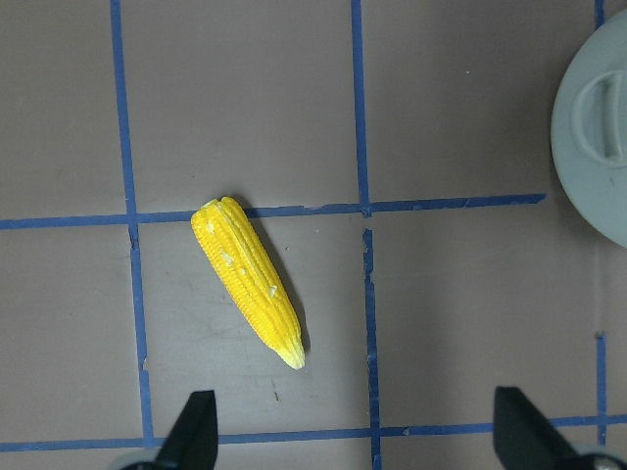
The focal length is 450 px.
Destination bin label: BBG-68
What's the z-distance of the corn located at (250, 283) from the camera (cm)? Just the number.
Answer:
42.4
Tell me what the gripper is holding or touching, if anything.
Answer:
Nothing
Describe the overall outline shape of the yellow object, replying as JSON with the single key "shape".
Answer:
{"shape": "elongated"}
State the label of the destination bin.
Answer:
The destination bin label is BBG-68.
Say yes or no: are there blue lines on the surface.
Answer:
Yes, there are.
